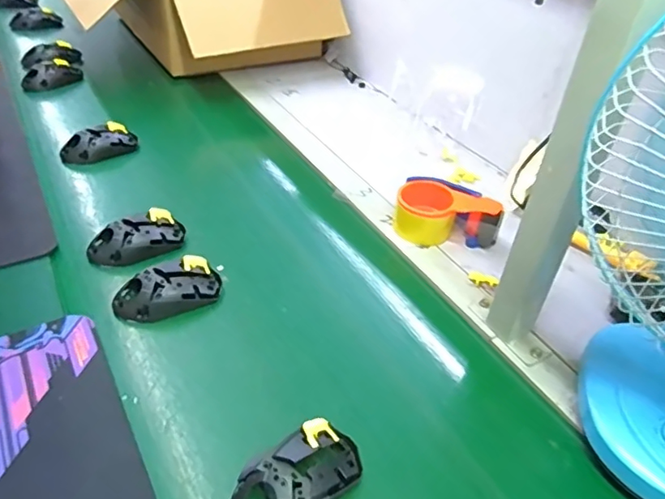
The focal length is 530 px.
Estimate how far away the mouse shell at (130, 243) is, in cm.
66.8
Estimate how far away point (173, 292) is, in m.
0.580
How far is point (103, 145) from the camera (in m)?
0.826
